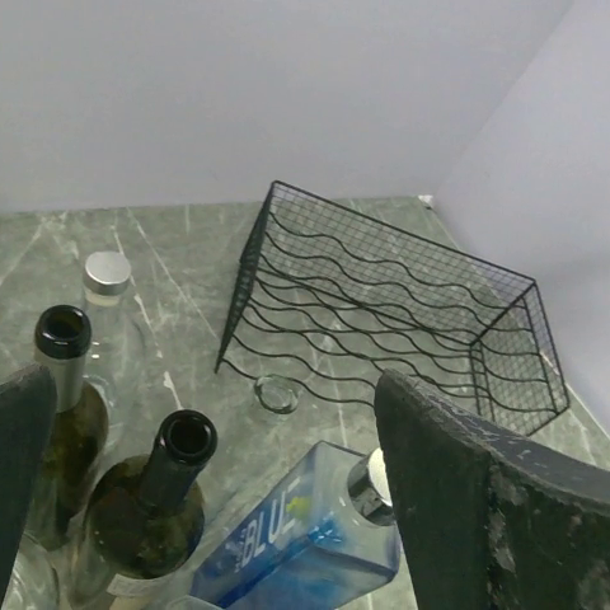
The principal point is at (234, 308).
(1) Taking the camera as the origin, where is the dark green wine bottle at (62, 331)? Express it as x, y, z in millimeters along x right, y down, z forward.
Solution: (-90, 12, 286)
